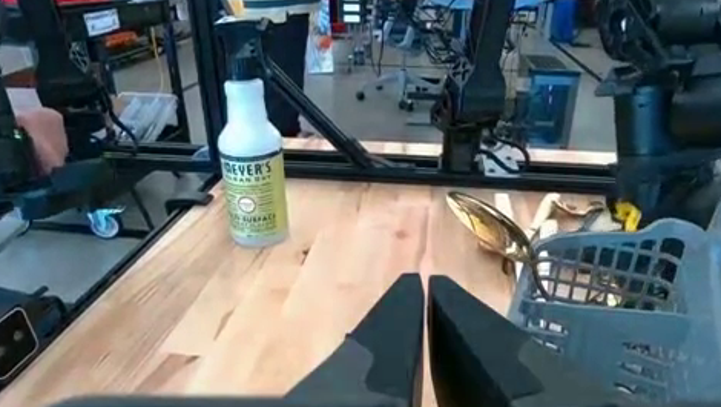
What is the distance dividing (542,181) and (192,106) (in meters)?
2.608

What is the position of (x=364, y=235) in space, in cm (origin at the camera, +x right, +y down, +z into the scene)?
(0.5, 3.9, 60.0)

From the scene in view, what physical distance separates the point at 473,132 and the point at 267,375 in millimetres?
454

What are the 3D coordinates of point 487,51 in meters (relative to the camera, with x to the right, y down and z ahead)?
(0.161, -0.193, 0.629)

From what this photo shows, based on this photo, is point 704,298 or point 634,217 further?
point 634,217

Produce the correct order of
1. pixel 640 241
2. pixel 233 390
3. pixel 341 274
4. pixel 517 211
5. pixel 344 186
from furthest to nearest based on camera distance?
1. pixel 344 186
2. pixel 517 211
3. pixel 341 274
4. pixel 233 390
5. pixel 640 241

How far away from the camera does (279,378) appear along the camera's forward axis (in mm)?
396

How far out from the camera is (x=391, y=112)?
3.558m

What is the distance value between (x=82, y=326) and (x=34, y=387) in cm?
7.3

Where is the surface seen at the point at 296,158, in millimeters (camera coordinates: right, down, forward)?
(-100, -71, 795)

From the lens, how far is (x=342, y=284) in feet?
1.670

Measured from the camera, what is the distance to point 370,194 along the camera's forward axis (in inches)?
27.64

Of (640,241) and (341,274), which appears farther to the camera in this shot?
(341,274)

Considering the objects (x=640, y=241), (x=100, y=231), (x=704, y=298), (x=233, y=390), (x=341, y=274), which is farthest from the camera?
(x=100, y=231)

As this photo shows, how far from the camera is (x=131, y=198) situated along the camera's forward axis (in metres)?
2.106

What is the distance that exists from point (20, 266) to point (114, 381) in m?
1.797

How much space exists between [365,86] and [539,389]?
4.238 metres

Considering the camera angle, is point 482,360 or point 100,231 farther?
point 100,231

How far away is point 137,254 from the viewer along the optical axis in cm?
57.0

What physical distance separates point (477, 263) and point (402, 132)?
8.755 feet

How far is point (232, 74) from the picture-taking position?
0.514 meters

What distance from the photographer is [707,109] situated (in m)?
0.327

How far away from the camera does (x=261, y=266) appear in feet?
1.776
